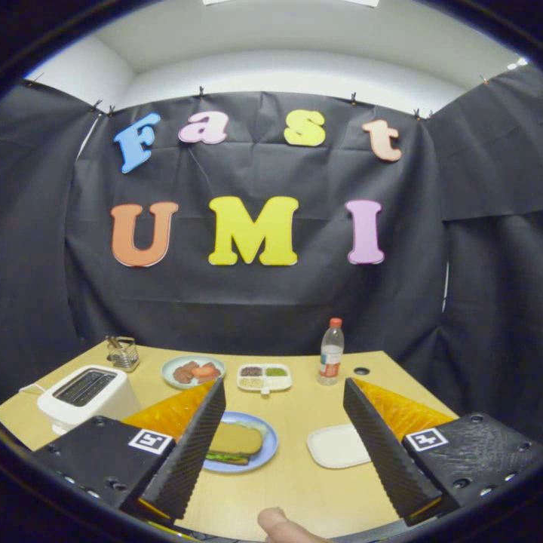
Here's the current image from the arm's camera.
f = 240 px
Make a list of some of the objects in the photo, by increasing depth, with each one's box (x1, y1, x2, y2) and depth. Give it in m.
- sandwich: [206, 422, 263, 465], 0.312 m
- blue plate: [203, 411, 278, 473], 0.337 m
- white compartment tray: [237, 364, 293, 394], 0.606 m
- plastic bottle: [318, 318, 344, 385], 0.613 m
- blue letter: [114, 113, 161, 173], 0.797 m
- orange letter: [111, 202, 178, 267], 0.848 m
- pink letter: [178, 111, 229, 144], 0.863 m
- yellow letter: [284, 109, 326, 146], 0.913 m
- yellow letter: [208, 196, 299, 265], 0.939 m
- orange letter: [363, 119, 403, 161], 0.940 m
- pink letter: [345, 200, 384, 265], 0.966 m

